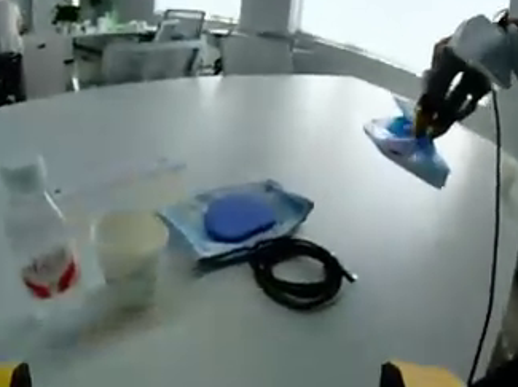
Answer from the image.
If the picture were mirrored vertically, on which side of the white paper cup would the bottle @ (37, 230) show up, left or right? Left.
To focus on the blue disc instead of the bottle @ (37, 230), should a photographer set the lens nearer or farther? Farther.
Does a rightward nudge carry the white paper cup away from the centre or toward the centre of the image? Toward the centre.
Which object has less sideways clearance from the picture's right border, the blue disc or the bottle @ (37, 230)? The blue disc.
Does the blue disc fall short of being as close to the camera as the bottle @ (37, 230)? Yes.
